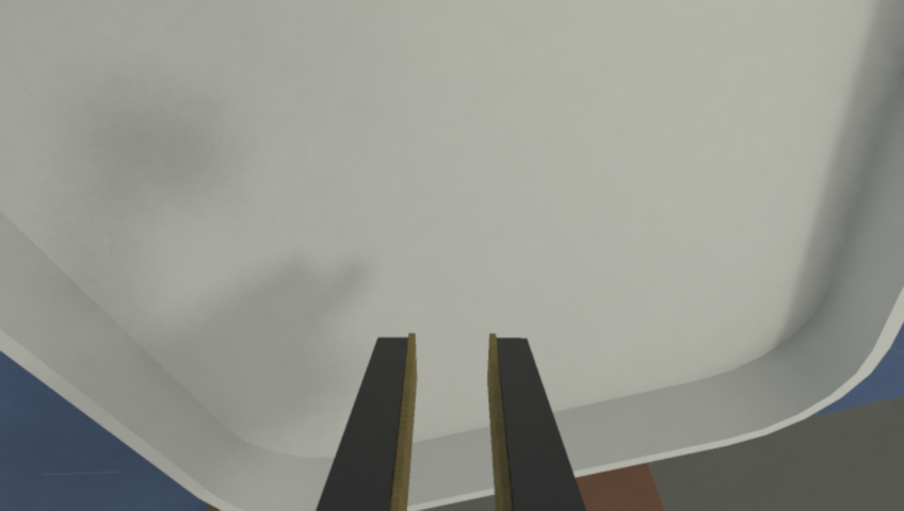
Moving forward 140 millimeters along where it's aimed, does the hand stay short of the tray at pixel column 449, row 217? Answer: no
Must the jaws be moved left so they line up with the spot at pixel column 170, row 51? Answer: yes
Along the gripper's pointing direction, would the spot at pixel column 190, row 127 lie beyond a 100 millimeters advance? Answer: no
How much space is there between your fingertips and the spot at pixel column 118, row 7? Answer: around 109 millimeters
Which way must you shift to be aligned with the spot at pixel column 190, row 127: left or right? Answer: left
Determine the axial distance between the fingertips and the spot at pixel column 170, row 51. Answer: around 65 millimeters
